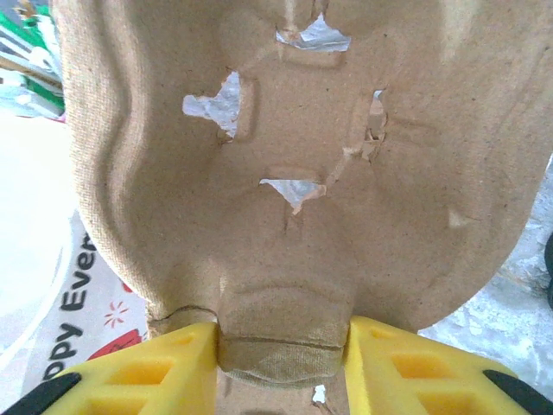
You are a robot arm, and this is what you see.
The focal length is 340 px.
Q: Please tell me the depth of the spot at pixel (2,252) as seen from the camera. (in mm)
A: Along the camera's viewing axis, the spot at pixel (2,252) is 236 millimeters out.
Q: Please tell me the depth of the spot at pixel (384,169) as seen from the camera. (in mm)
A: Along the camera's viewing axis, the spot at pixel (384,169) is 100 millimeters out.
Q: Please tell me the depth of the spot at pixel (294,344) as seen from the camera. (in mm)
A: Along the camera's viewing axis, the spot at pixel (294,344) is 85 millimeters out.
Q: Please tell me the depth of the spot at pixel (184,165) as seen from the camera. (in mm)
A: Along the camera's viewing axis, the spot at pixel (184,165) is 92 millimeters out.
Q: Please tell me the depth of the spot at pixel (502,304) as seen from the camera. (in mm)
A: Along the camera's viewing axis, the spot at pixel (502,304) is 358 millimeters out.
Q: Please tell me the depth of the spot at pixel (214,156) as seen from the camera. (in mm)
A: Along the camera's viewing axis, the spot at pixel (214,156) is 104 millimeters out.
